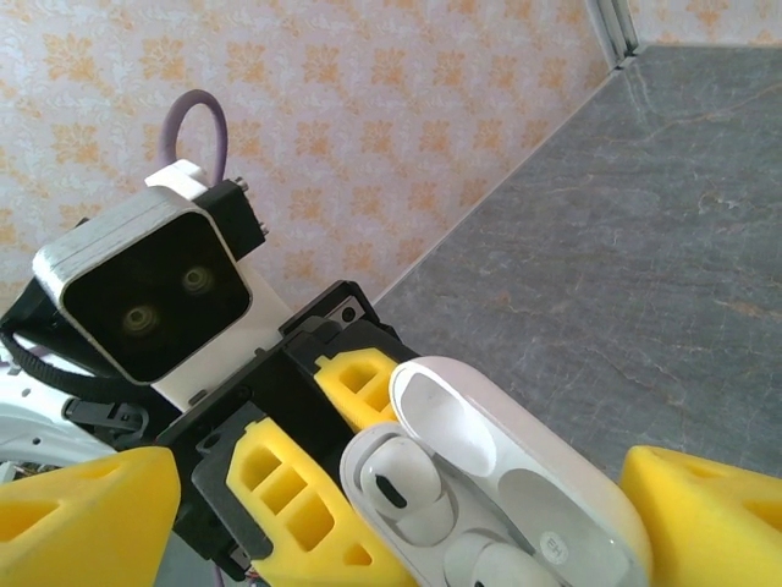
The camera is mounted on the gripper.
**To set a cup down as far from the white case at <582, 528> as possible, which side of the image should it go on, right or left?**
Left

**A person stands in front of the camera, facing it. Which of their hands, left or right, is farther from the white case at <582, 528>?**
Right

